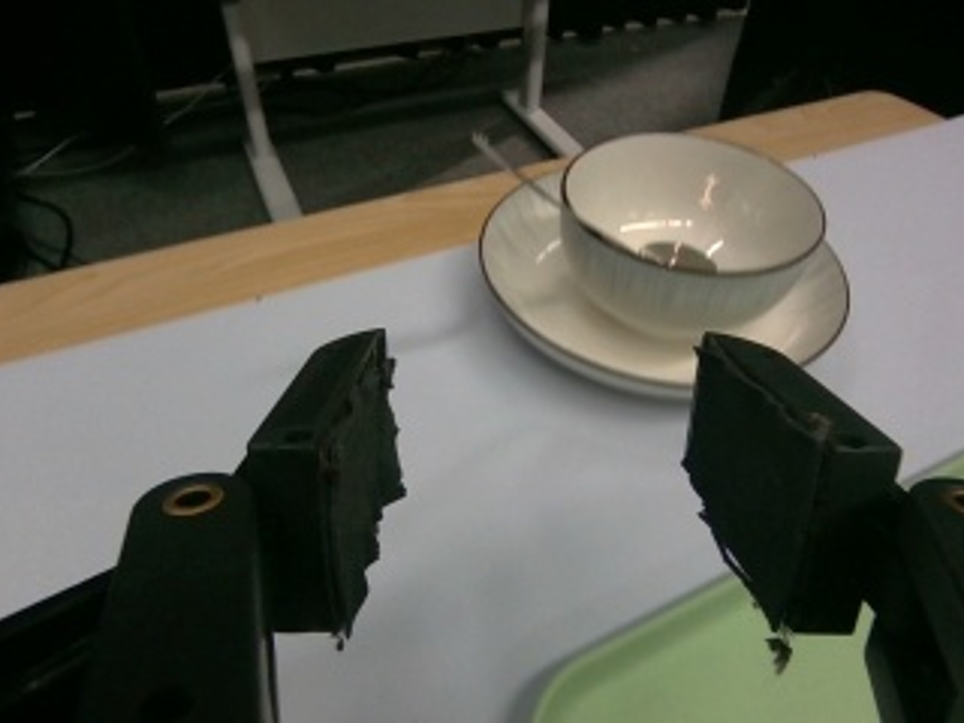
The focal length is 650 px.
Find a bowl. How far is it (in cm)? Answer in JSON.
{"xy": [691, 218], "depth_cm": 33.7}
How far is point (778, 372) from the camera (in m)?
0.09
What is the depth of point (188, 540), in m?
0.06
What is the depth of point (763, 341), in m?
0.31
